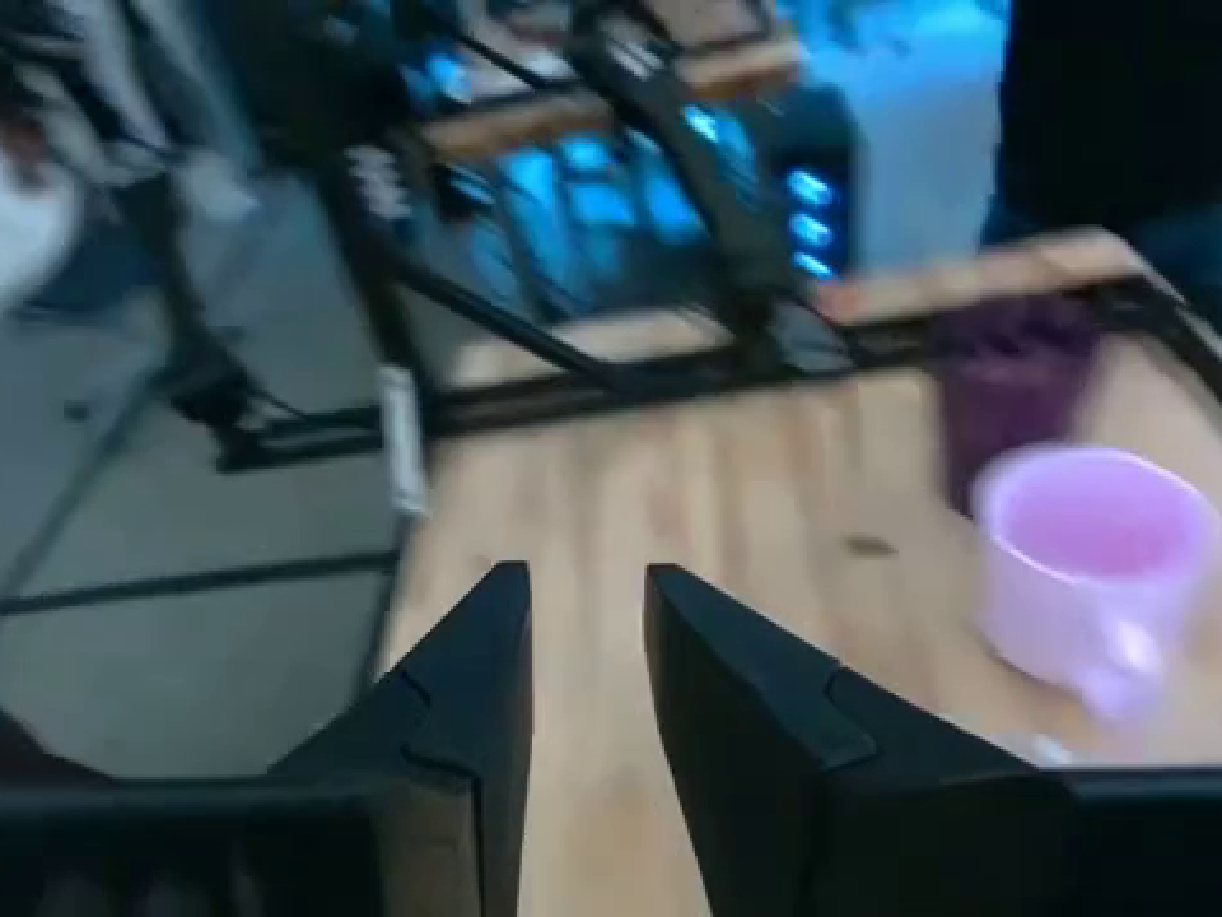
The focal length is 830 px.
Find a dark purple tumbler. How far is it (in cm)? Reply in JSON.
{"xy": [1037, 390], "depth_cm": 46.9}
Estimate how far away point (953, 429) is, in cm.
50.0
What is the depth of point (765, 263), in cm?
78.3
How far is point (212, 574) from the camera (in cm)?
223.0
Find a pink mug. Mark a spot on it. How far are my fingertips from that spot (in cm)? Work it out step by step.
Where the fingertips would meet: pixel (609, 599), depth ≈ 10.9 cm
Pink mug: pixel (1101, 526), depth ≈ 40.3 cm
Forward = object depth − fingertip depth = 40.3 − 10.9 = 29.4 cm
Right of the fingertips ≈ 27.1 cm
Down from the fingertips ≈ 1.5 cm
Distance = √(forward² + right² + down²) = √(29.4² + 27.1² + 1.5²) = 40.0 cm
